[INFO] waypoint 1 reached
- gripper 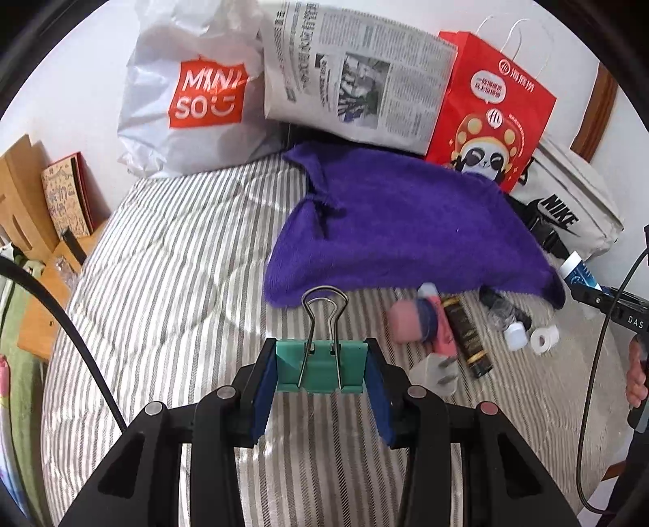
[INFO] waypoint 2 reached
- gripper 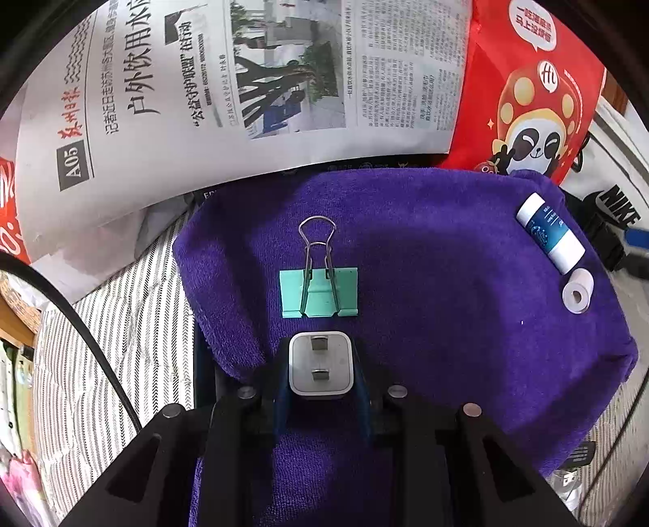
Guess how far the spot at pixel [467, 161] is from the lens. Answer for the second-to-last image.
32.3 cm.
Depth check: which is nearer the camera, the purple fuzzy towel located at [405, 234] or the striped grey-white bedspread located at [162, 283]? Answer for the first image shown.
The striped grey-white bedspread.
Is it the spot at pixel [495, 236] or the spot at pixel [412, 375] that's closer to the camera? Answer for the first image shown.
The spot at pixel [412, 375].
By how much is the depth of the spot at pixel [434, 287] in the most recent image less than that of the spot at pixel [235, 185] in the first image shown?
13.4 cm.
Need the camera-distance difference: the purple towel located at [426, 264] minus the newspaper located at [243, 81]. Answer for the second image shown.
5.9 cm.
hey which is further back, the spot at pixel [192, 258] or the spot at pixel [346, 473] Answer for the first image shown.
The spot at pixel [192, 258].
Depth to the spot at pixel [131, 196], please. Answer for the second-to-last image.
24.4 cm.
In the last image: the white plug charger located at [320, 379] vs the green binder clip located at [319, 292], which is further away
The green binder clip.
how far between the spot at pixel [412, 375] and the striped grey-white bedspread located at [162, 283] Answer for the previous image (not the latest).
21.1 cm.
